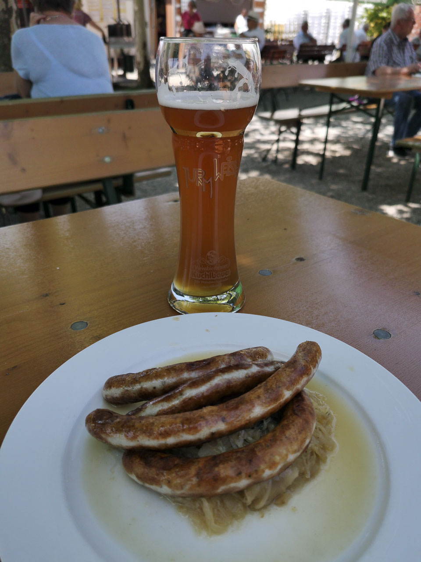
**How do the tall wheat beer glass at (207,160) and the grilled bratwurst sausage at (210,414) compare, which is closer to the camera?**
grilled bratwurst sausage

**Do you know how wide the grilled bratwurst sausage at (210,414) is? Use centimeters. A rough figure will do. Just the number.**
2

